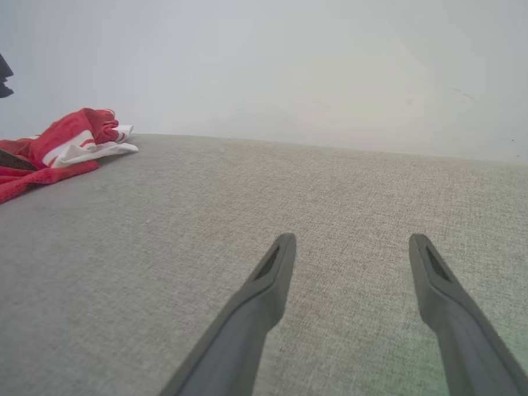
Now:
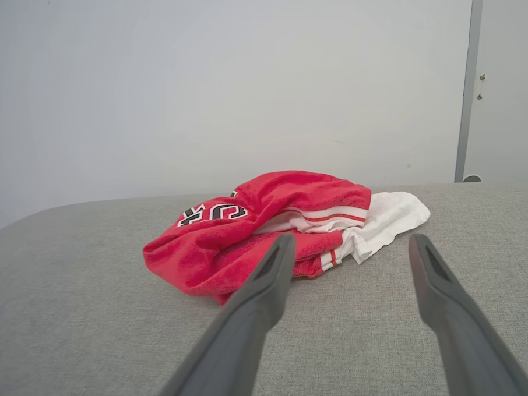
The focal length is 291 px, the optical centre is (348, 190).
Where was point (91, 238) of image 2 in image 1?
[96, 173]
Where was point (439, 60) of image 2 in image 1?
out of view
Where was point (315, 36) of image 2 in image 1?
out of view
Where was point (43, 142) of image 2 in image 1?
[100, 50]
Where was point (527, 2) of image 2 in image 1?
out of view
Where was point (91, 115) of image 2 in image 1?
[147, 19]
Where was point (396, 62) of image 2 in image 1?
out of view
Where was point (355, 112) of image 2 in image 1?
[497, 41]
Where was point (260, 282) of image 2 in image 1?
on the gripper
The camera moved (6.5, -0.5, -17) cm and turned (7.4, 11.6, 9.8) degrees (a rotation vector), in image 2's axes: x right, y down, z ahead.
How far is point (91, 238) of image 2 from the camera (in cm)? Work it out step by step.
Same point in image 1: (96, 173)
Lens distortion: too large to triangulate
Estimated depth: about 37.8 cm
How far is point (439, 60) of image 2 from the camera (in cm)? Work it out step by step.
Same point in image 1: out of view, so can't triangulate
Estimated depth: about 53.2 cm
